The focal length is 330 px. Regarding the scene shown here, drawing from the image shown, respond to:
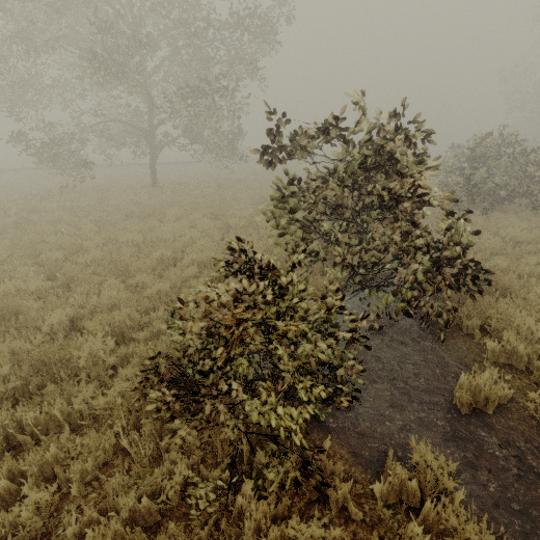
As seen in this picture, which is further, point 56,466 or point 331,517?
point 56,466

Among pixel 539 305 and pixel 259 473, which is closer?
pixel 259 473

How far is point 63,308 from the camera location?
635cm

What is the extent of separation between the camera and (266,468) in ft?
10.1

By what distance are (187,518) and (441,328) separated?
4943 mm

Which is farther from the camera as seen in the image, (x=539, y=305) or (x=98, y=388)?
(x=539, y=305)

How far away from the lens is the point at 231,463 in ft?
11.3

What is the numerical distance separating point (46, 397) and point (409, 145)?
5.92 m

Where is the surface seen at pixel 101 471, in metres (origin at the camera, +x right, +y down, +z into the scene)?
(-1.74, 2.08, 3.61)

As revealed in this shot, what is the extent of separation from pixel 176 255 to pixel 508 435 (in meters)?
7.89

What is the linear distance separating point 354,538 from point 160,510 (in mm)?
1770

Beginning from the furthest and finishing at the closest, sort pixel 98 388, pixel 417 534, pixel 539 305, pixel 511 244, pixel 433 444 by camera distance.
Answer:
pixel 511 244 > pixel 539 305 > pixel 98 388 > pixel 433 444 > pixel 417 534

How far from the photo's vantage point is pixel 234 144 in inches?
902

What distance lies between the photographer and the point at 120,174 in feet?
88.7

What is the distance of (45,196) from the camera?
15.7m

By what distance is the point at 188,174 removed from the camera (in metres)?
27.1

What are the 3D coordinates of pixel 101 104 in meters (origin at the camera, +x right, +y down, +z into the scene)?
(-10.01, -9.91, 19.88)

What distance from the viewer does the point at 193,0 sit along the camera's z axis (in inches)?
606

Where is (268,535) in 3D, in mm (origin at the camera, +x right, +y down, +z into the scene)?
(-5, 2025, 2633)

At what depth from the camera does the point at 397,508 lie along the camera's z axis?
3.14 metres

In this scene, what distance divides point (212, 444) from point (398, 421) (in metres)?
2.24

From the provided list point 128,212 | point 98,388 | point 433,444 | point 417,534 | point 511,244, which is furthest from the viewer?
point 128,212

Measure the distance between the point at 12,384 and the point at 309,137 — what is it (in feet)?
17.0
